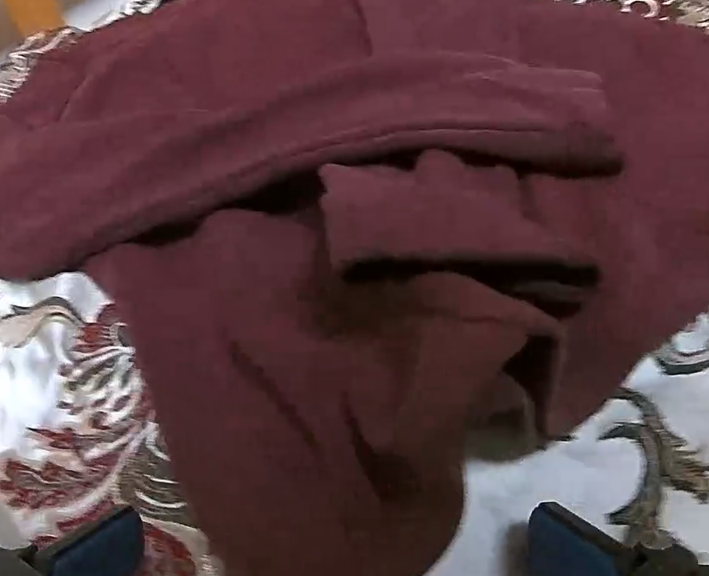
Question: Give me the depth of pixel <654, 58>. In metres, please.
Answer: 0.265 metres

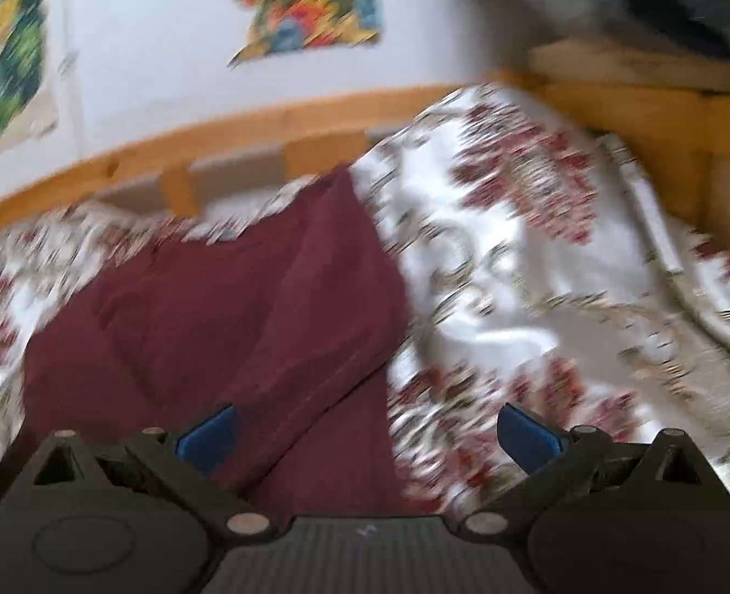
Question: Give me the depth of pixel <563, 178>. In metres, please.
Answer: 0.329 metres

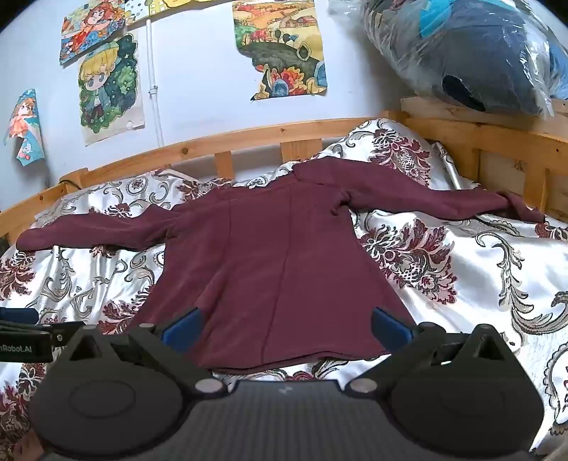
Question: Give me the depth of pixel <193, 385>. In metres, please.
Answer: 0.055 metres

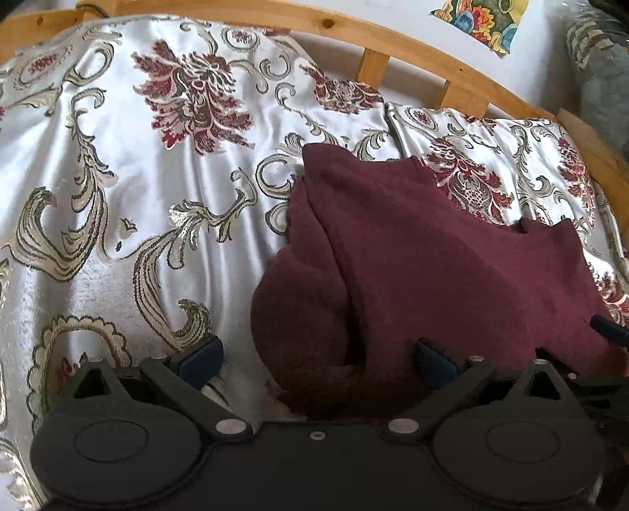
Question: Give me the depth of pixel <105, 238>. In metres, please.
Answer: 0.137 metres

